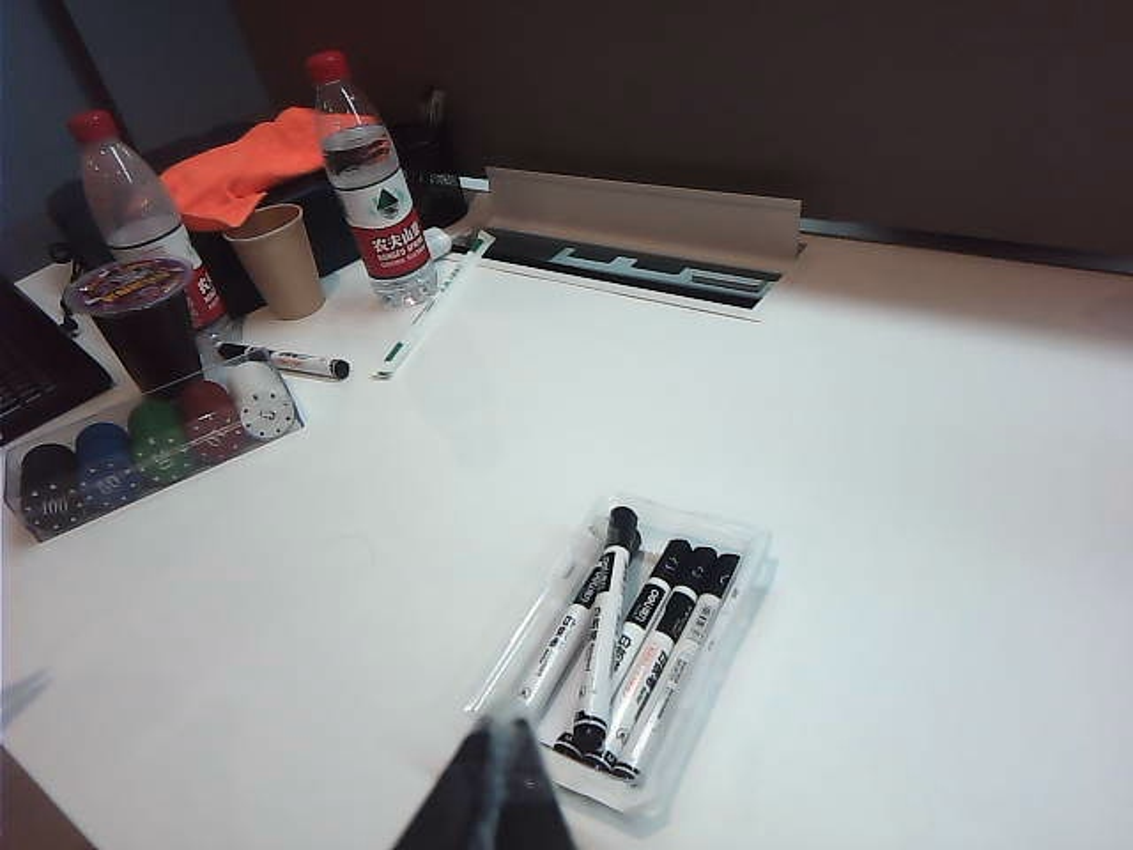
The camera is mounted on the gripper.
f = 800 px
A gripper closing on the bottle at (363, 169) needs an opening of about 6 centimeters.
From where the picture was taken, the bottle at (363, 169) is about 70 centimeters away.
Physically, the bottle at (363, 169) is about 23 centimeters in length.
